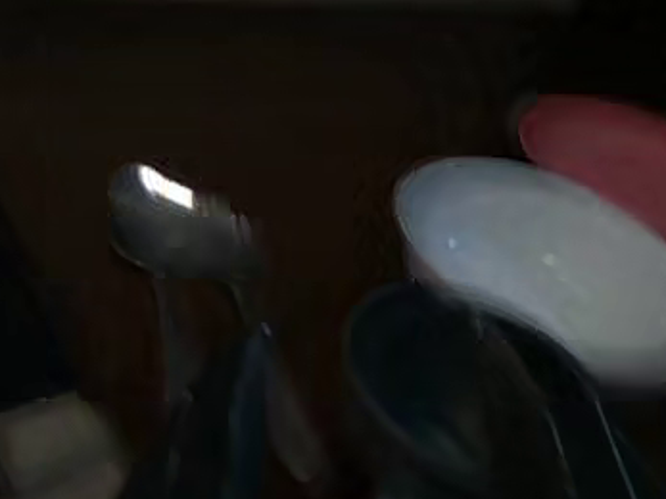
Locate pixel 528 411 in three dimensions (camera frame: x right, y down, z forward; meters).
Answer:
(0.022, 0.018, 0.088)

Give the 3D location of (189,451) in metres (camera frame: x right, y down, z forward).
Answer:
(-0.015, 0.021, 0.082)

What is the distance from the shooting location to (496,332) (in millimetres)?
98

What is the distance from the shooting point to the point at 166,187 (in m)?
0.424

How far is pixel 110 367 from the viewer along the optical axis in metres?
0.341

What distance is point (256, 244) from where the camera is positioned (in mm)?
411

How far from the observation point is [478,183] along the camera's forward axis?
17.80 inches

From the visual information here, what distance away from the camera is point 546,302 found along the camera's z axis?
1.395ft

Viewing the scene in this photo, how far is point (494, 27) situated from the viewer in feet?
2.675

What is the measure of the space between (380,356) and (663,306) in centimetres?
19.0

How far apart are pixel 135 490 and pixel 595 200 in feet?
1.409

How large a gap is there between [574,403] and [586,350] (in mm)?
333

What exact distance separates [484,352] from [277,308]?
0.917 ft

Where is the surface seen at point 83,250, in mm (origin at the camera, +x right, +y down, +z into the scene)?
(-125, 1, 394)

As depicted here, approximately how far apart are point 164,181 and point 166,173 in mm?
11

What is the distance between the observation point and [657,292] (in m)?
0.431

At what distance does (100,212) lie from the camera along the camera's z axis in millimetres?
416
